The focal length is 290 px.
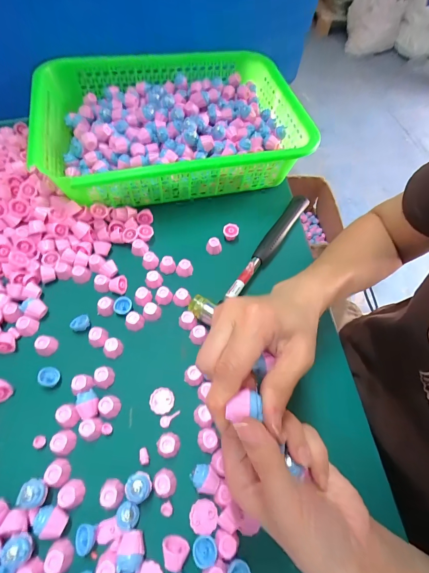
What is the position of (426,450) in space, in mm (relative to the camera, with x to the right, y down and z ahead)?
(169, 130, 232)

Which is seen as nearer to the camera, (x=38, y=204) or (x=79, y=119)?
(x=38, y=204)

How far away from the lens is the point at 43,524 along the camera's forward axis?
0.744 feet

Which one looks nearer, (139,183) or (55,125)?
(139,183)

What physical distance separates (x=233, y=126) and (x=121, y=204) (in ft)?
0.64

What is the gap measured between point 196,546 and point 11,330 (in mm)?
266

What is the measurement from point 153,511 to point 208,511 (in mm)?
48

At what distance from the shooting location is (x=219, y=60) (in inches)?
19.85

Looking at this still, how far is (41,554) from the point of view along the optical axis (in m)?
0.23

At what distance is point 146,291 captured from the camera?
1.108 ft

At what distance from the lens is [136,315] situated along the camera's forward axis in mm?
321

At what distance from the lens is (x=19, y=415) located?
0.921ft

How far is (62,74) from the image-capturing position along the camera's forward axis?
0.43 m

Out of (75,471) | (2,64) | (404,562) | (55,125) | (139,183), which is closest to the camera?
(404,562)

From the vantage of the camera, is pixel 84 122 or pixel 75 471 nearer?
pixel 75 471

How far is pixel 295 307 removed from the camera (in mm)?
217

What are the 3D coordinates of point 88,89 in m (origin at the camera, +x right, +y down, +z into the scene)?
(-0.198, -0.310, 0.461)

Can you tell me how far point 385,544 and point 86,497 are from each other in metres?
0.23

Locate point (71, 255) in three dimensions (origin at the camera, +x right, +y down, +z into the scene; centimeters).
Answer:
(-17.3, -3.7, 35.4)

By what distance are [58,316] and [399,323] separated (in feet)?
1.13

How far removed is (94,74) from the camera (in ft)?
1.46

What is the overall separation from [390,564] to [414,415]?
115mm

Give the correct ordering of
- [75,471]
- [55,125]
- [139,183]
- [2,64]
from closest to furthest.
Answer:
[75,471] < [139,183] < [55,125] < [2,64]
